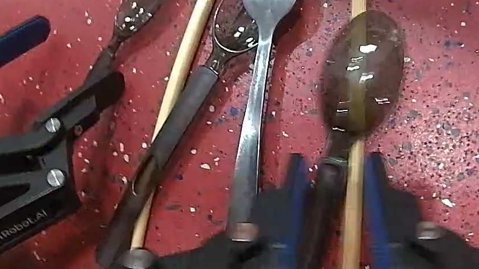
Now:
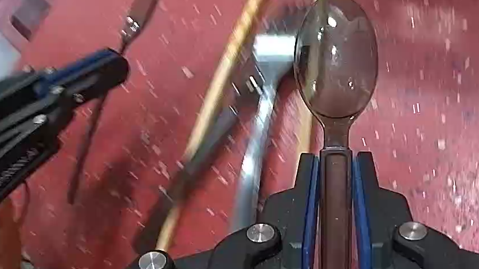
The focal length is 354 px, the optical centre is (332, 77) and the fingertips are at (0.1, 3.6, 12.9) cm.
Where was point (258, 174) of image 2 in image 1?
[256, 152]
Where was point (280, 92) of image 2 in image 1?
[277, 42]
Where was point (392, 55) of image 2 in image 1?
out of view
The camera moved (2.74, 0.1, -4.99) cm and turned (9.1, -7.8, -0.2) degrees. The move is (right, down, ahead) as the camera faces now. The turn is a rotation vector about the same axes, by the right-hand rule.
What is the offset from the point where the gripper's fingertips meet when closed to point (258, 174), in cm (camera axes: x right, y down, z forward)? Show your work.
Same point in image 1: (256, 152)
Lens distortion: small
With the camera's turn undone = (256, 152) rotated by (-9.1, 7.8, 0.2) degrees = (303, 211)
Parallax in x = 303 − 258 = 45 px
Pixels from centre = 303 − 332 = -29 px
Depth = (focal length × move right − pixels from centre × move ahead) / parallax = (354 × 2.74 − (-29) × (-4.99)) / 45 = (969.96 − 144.71) / 45 = 825.25 / 45 = 18.3 cm
Right of the camera ≈ -4.0 cm
Down from the camera ≈ 5.3 cm
Offset = (right, down, depth) − fingertips = (-4.0, 5.3, 18.3) − (0.1, 3.6, 12.9) = (-4.1, 1.7, 5.4) cm
Between the fingers? no
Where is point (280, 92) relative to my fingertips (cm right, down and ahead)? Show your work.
Same point in image 1: (277, 42)
Lens distortion: small
With the camera's turn undone = (277, 42) rotated by (-9.1, 7.8, 0.2) degrees = (326, 98)
Parallax in x = 326 − 280 = 46 px
Pixels from centre = 326 − 332 = -6 px
Depth = (focal length × move right − pixels from centre × move ahead) / parallax = (354 × 2.74 − (-6) × (-4.99)) / 46 = (969.96 − 29.94) / 46 = 940.02 / 46 = 20.4 cm
Right of the camera = (x − centre x) × depth / focal length = (280 − 332) × 20.4 / 354 = -3.0 cm
Down from the camera = (y − centre y) × depth / focal length = (92 − 77) × 20.4 / 354 = 0.9 cm
Offset = (right, down, depth) − fingertips = (-3.0, 0.9, 20.4) − (0.1, 3.6, 12.9) = (-3.1, -2.7, 7.5) cm
Between the fingers? no
